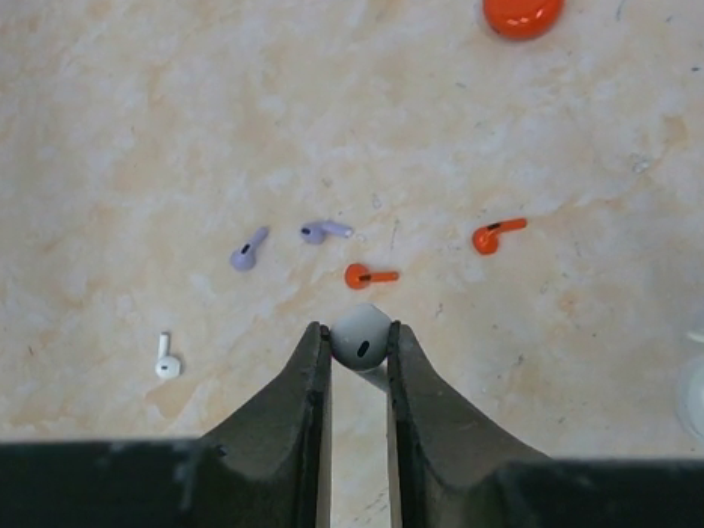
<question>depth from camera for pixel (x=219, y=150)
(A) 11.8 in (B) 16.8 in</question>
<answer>B</answer>
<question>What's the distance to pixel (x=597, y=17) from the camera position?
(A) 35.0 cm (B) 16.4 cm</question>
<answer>A</answer>
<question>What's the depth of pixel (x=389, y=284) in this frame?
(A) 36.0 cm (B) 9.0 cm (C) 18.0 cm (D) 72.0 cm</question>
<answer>A</answer>
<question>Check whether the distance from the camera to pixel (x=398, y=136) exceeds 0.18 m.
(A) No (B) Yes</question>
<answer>B</answer>
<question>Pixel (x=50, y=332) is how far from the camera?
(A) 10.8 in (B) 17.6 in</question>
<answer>B</answer>
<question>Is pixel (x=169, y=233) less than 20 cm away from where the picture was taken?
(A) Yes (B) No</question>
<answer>B</answer>
